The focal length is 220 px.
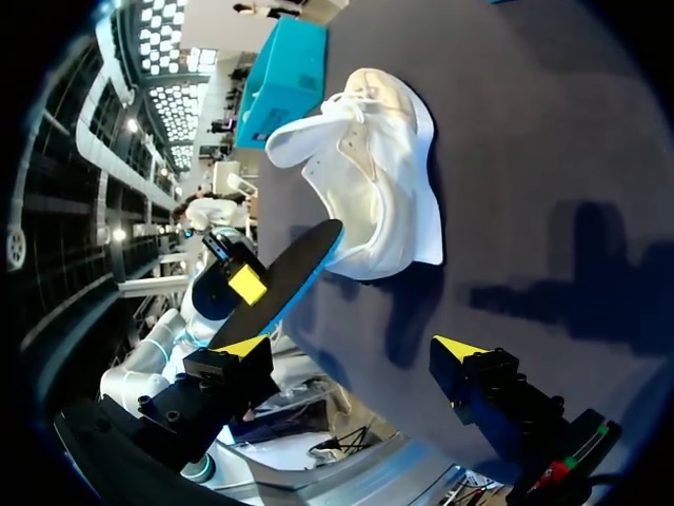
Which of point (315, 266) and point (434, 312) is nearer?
point (315, 266)

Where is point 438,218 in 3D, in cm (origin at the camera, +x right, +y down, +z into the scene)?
(9.3, -4.3, 22.2)

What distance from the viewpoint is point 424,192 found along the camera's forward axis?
21.9 centimetres

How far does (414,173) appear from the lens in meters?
0.206

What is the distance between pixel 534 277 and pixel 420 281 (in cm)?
13.7

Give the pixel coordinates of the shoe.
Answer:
(375,195)

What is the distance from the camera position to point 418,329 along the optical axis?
26.6cm

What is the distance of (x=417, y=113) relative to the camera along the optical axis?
203mm

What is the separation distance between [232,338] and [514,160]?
29.5cm

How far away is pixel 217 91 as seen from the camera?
4802mm

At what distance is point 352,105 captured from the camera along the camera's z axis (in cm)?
18.7

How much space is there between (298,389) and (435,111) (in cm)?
259.4

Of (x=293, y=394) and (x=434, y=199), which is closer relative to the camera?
(x=434, y=199)

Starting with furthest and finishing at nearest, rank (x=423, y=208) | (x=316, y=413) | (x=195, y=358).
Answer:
(x=316, y=413)
(x=423, y=208)
(x=195, y=358)

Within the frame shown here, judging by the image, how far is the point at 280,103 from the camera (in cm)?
39.8

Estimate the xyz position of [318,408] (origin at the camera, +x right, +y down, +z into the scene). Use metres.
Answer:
(-0.433, 1.949, 2.403)

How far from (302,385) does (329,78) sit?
8.564 feet

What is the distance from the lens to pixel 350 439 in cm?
175.2

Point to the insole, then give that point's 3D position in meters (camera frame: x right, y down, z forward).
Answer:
(300,270), at (-0.040, 0.009, 0.171)
